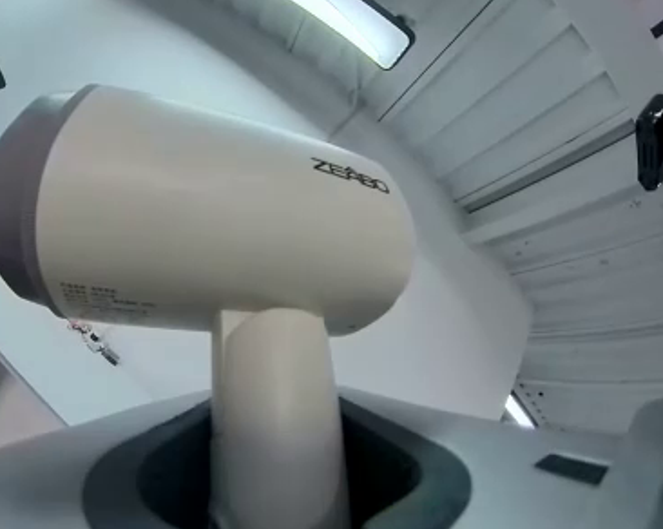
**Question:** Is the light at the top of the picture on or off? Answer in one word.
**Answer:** On

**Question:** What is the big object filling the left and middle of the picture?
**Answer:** a hair dryer

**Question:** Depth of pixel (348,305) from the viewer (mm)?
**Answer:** 102 mm or so.

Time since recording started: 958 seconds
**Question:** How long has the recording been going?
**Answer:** 958 seconds

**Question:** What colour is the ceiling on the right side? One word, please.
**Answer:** White

